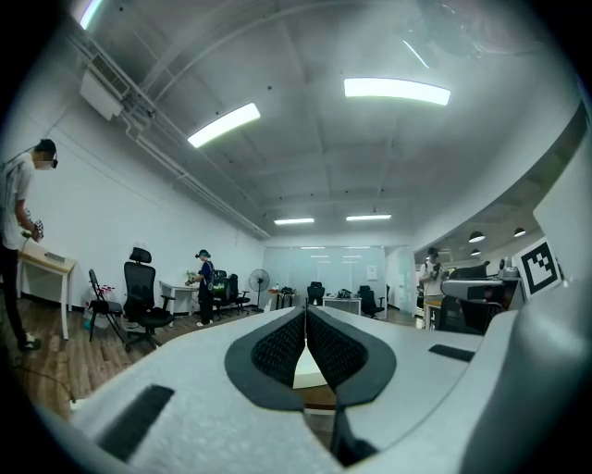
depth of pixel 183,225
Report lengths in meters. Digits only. 2.60
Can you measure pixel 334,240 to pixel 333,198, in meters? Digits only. 1.50
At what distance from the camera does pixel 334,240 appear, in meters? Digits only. 4.91
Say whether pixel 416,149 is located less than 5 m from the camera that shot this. Yes.
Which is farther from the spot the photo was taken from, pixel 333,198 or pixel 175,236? pixel 333,198
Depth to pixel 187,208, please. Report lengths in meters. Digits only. 2.68
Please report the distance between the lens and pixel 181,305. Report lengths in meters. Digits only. 2.37
